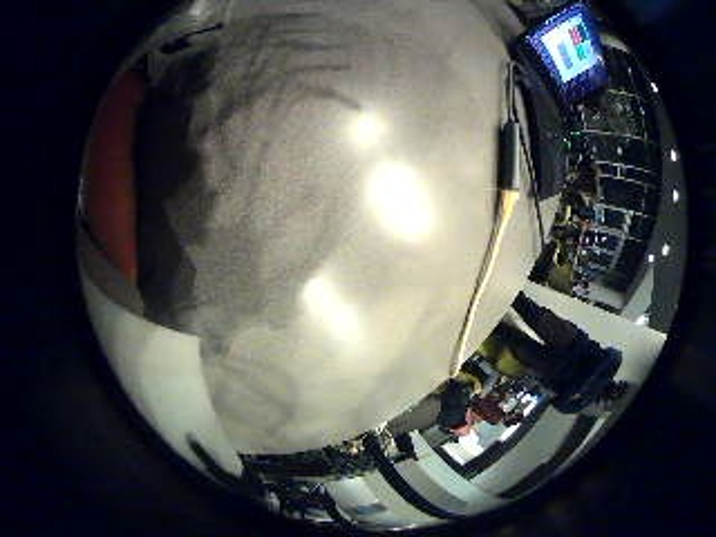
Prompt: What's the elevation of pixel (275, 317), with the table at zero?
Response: 0.0 cm.

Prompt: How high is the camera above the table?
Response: 7.9 cm.

